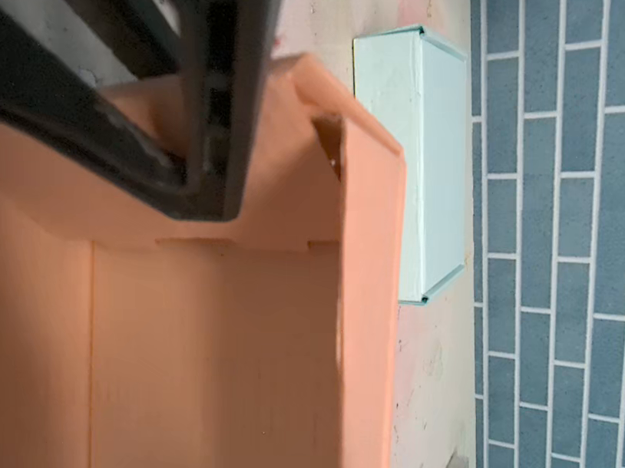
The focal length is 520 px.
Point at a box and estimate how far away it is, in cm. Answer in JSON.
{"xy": [408, 66], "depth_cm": 30.4}
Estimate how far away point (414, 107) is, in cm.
30.7
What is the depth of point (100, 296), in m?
0.158
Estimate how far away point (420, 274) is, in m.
0.325
